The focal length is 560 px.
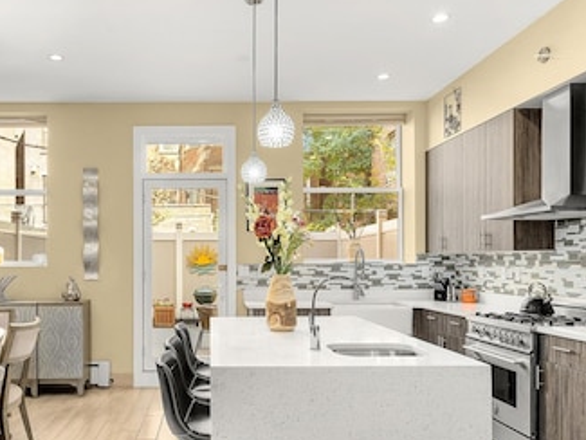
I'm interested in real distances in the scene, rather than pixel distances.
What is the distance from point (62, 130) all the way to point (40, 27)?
1.87 m

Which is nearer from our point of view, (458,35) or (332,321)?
(332,321)

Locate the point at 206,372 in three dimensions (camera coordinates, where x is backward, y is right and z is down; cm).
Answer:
(-337, -54, 95)

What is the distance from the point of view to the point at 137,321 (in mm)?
5530

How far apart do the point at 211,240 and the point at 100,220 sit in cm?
117

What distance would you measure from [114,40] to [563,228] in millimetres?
3542

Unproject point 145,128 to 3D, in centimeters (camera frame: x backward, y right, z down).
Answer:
(-572, -153, -93)

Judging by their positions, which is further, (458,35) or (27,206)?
(27,206)

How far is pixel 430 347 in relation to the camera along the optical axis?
256 centimetres

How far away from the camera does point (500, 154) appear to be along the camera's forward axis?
14.9ft

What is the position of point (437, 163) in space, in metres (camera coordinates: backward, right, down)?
(-5.75, 1.35, -0.52)

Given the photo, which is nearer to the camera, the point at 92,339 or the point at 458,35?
the point at 458,35

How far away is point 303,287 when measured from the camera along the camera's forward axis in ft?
19.0

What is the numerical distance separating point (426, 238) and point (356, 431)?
409 cm

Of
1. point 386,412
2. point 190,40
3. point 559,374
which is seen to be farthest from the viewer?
point 190,40

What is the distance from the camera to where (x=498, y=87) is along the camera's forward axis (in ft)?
15.6

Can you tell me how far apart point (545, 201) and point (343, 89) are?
2328mm

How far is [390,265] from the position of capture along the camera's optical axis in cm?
602

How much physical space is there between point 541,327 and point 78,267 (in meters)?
4.19

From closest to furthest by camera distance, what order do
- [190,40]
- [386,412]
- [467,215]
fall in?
[386,412] → [190,40] → [467,215]

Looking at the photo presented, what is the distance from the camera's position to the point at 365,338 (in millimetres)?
2778

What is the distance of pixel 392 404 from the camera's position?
6.68 ft

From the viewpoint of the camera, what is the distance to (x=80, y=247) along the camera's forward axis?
5.55m
